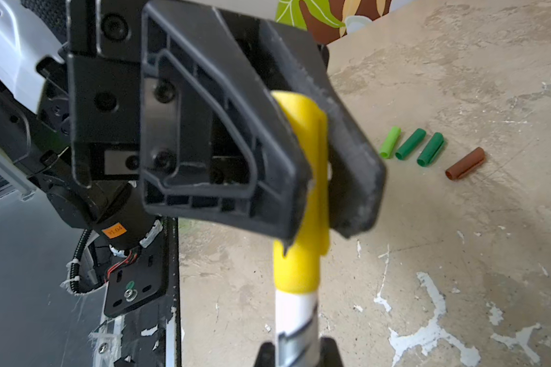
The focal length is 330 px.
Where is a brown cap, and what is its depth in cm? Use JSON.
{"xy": [471, 160], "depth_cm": 32.3}
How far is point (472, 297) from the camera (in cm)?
25.0
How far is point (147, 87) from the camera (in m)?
0.104
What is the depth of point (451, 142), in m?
0.360
